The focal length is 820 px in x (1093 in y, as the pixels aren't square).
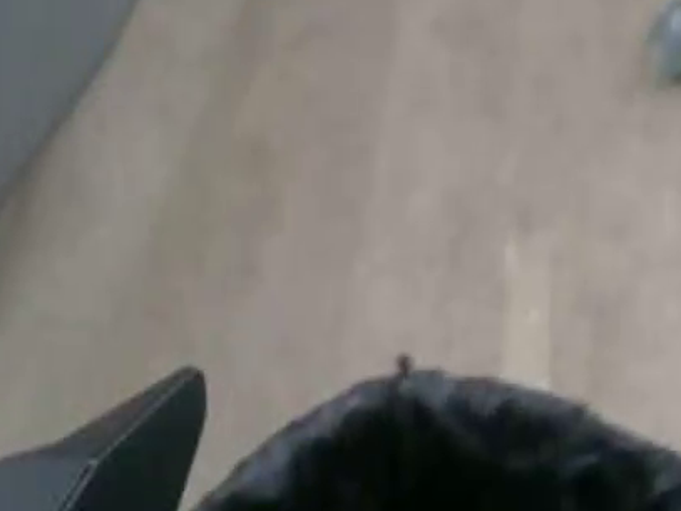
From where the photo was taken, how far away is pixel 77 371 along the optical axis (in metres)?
0.730

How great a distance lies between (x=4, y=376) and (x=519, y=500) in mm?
540

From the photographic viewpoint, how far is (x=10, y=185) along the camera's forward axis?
2.817 ft

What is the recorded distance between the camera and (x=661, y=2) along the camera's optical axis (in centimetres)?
99.3

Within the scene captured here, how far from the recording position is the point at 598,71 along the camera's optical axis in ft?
3.013

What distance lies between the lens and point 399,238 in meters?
0.784

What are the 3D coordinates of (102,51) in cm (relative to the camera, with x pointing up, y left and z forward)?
(16.4, 25.4, 97.5)

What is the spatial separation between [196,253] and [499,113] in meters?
0.335

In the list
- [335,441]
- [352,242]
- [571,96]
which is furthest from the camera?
[571,96]

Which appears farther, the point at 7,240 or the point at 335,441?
the point at 7,240

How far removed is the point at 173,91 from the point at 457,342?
41.2 centimetres

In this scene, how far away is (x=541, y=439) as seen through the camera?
312mm

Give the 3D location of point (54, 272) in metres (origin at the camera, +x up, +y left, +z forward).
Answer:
(-0.014, 0.255, 0.797)

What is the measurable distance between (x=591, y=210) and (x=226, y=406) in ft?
1.224

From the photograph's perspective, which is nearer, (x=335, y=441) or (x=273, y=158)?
(x=335, y=441)

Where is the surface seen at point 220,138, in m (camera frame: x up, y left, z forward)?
(0.088, 0.119, 0.894)

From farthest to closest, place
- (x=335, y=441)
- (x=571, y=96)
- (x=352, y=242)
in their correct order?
(x=571, y=96), (x=352, y=242), (x=335, y=441)

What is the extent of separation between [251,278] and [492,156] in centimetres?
26.3

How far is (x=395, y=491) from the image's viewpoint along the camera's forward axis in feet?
1.088

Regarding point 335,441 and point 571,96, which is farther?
point 571,96

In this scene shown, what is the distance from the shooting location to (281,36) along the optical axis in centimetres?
99.2

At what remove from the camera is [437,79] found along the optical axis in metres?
0.927

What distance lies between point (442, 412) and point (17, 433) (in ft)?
1.598
